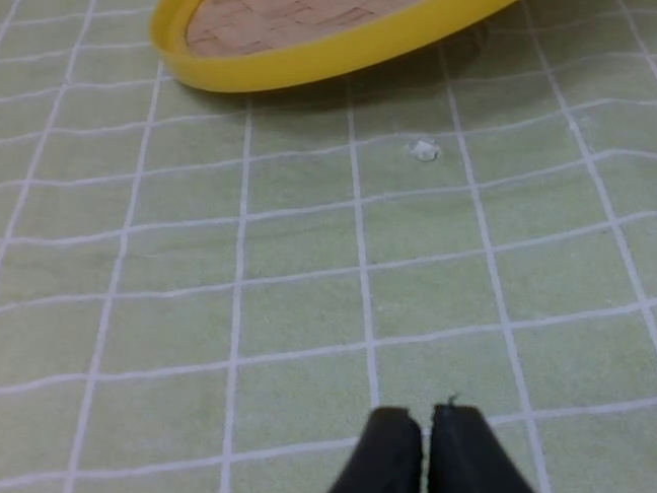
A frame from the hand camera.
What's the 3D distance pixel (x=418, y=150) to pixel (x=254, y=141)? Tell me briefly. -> Estimated: 7.6cm.
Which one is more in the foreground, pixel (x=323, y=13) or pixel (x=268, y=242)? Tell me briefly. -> Looks like pixel (x=268, y=242).
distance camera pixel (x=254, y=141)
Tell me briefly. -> That's 42.1cm.
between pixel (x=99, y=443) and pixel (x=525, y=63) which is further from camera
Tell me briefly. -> Pixel (x=525, y=63) is more distant.
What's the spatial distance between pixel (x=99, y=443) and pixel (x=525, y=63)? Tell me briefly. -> The distance is about 26.2cm.
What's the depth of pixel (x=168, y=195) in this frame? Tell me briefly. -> 40.0cm.
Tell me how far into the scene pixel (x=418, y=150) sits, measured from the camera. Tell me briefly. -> About 39.7cm from the camera.
